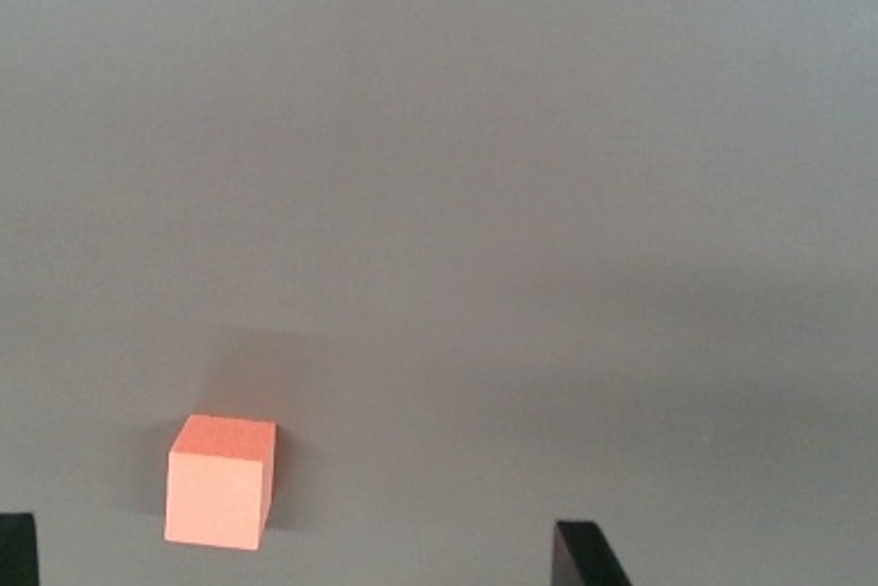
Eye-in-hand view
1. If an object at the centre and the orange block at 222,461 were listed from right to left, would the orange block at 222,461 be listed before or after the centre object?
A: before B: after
B
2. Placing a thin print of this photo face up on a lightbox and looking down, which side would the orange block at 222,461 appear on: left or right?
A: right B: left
B
